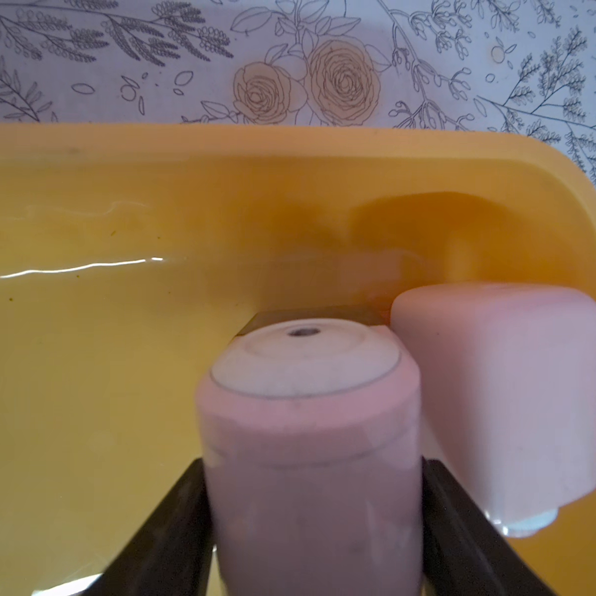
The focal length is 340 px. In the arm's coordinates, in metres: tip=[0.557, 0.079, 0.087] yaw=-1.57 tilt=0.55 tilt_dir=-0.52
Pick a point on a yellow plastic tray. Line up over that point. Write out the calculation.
Yellow plastic tray: at (149, 139)
Going straight down, the gripper lands at: (271, 406)
Offset right in the picture ≈ -0.042 m
Offset up in the picture ≈ 0.084 m
Picture right, in the arm's axes = (cos(yaw), sin(yaw)) = (cos(-1.57), sin(-1.57)) = (0.001, -1.000)
Picture up, in the arm's axes = (-sin(yaw), cos(yaw)) = (1.000, 0.001)
Move = offset right * picture right + offset up * picture up = -0.042 * (0.001, -1.000) + 0.084 * (1.000, 0.001) = (0.084, 0.042) m
New position = tip + move = (0.557, 0.079) + (0.084, 0.042) = (0.641, 0.121) m
Length of the move = sqrt(0.084^2 + 0.042^2) = 0.094 m
Lined up to begin with (within 0.02 m)? 0.094 >= 0.02, so no
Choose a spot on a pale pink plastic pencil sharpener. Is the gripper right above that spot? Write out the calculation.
Pale pink plastic pencil sharpener: at (308, 438)
Going straight down, the gripper lands at: (271, 406)
Offset right in the picture ≈ -0.010 m, after correcting for the viewing angle (in raw pixels, the point is right of the landing spot)
Offset up in the picture ≈ 0.025 m, after correcting for the viewing angle (in raw pixels, the point is below the landing spot)
Picture right, in the arm's axes = (cos(yaw), sin(yaw)) = (cos(-1.57), sin(-1.57)) = (0.001, -1.000)
Picture up, in the arm's axes = (-sin(yaw), cos(yaw)) = (1.000, 0.001)
Move = offset right * picture right + offset up * picture up = -0.010 * (0.001, -1.000) + 0.025 * (1.000, 0.001) = (0.025, 0.010) m
New position = tip + move = (0.557, 0.079) + (0.025, 0.010) = (0.582, 0.089) m
Length of the move = sqrt(0.025^2 + 0.010^2) = 0.027 m
Lined up (within 0.02 m)? 0.027 >= 0.02, so no
